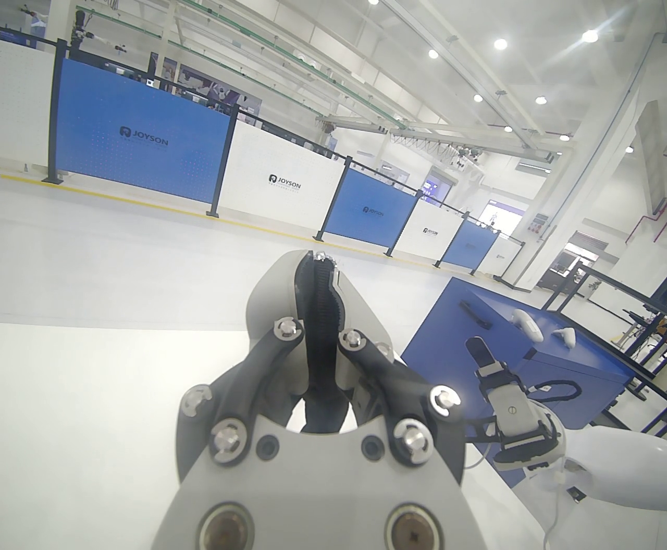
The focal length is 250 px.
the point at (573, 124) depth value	443.0 cm
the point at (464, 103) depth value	507.7 cm
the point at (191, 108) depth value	222.4 cm
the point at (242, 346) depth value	54.2 cm
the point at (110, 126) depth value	205.9 cm
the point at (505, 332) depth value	72.4 cm
